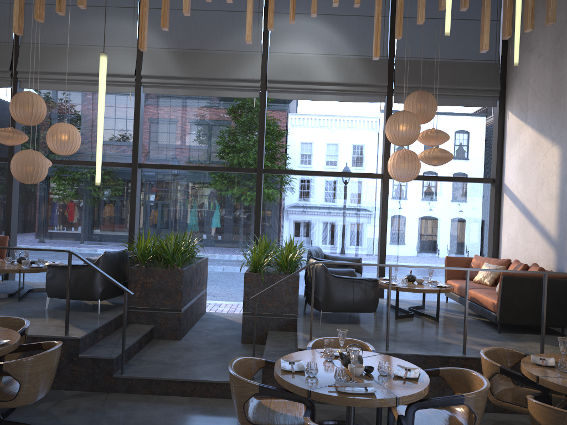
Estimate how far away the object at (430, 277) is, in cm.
658.6
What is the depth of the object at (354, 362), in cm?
327.0
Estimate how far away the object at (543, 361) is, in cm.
390.9
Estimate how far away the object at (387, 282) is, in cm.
661.0
